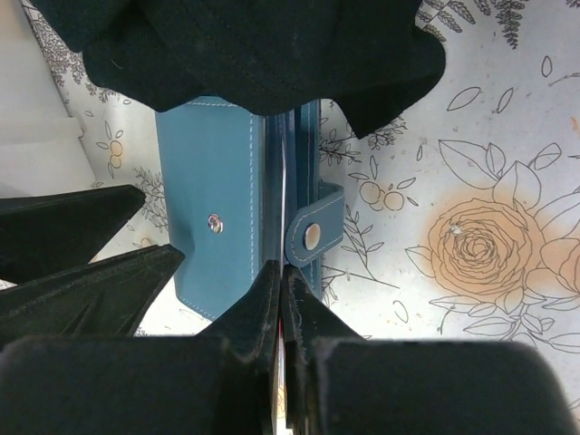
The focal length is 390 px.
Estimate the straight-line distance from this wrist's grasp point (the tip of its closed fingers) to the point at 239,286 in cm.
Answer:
2.6

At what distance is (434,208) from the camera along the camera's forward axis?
0.512ft

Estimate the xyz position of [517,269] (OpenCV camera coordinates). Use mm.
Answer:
(86, 20, 148)

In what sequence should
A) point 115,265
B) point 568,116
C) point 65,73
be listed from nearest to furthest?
point 568,116
point 115,265
point 65,73

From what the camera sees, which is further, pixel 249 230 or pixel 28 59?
pixel 28 59

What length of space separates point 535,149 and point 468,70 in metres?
0.04

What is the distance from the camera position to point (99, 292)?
6.04 inches

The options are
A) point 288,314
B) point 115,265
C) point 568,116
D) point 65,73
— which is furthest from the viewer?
point 65,73

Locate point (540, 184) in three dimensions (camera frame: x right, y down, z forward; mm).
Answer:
(88, -12, 138)

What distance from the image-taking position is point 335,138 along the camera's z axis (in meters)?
0.17

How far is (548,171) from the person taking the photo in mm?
136

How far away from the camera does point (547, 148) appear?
0.443 ft

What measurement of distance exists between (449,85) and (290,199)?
0.234 ft

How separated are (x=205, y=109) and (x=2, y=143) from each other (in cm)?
11.1

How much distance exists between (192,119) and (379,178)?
8.1 cm

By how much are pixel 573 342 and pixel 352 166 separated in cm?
10.7

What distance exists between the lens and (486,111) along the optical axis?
14.0 centimetres

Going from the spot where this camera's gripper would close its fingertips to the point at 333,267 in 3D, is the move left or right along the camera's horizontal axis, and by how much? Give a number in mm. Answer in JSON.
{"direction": "right", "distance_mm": 23}

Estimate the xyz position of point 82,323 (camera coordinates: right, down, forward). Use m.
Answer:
(-0.083, 0.043, 0.154)

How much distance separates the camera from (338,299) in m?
0.18

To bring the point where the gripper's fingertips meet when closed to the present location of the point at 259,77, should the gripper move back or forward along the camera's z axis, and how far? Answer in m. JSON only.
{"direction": "back", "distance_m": 0.028}

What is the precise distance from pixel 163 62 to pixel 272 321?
91 millimetres

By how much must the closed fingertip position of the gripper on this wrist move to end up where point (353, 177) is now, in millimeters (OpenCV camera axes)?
(30, -37, 18)

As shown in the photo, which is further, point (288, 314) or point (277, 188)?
point (277, 188)

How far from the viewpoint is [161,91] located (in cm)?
13.4

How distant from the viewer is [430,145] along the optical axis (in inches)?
5.95
